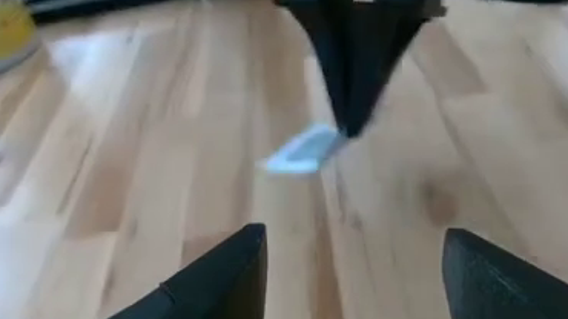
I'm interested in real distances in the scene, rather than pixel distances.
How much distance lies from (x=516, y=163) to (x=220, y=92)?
0.793 ft

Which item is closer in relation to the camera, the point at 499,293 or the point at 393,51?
the point at 499,293

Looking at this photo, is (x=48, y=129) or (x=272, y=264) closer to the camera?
(x=272, y=264)

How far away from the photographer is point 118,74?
48.7cm

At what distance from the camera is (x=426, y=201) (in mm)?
285

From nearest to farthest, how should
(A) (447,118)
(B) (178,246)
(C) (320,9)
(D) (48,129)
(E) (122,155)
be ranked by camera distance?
1. (C) (320,9)
2. (B) (178,246)
3. (A) (447,118)
4. (E) (122,155)
5. (D) (48,129)

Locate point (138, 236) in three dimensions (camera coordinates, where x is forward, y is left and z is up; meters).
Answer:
(0.312, 0.089, -0.048)

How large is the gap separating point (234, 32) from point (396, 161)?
263mm

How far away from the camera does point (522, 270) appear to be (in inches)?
3.16

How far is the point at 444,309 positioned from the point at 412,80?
203 mm

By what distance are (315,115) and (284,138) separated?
0.03m

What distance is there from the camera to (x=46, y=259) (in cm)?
31.3

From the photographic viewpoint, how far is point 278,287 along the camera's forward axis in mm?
262

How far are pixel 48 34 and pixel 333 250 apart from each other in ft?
1.59

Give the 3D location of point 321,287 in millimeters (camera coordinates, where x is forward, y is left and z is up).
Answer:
(256, -20, -66)

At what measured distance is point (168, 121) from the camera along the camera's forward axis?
40.6cm

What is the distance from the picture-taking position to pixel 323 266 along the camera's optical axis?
0.27 m

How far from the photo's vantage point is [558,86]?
0.34 meters

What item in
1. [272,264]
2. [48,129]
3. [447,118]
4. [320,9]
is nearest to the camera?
[320,9]

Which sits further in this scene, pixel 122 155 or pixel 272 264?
pixel 122 155

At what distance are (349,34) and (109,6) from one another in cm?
46.8

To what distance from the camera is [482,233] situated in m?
0.26

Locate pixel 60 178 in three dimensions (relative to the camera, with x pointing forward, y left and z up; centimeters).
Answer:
(37.5, 16.3, -1.4)
